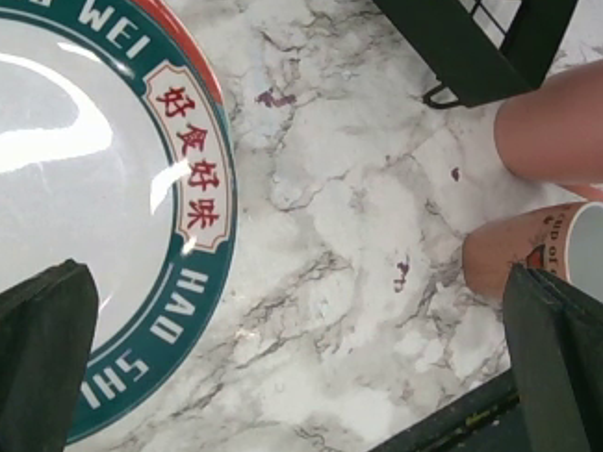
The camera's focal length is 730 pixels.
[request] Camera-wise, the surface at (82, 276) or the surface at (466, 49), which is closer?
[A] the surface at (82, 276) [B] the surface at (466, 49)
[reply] A
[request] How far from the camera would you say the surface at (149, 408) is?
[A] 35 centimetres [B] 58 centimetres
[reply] A
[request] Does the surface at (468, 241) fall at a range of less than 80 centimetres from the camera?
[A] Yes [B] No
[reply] A
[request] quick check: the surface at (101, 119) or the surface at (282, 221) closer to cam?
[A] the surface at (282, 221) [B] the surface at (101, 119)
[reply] B
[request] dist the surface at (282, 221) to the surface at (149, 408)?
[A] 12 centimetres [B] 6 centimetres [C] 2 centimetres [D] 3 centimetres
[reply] A
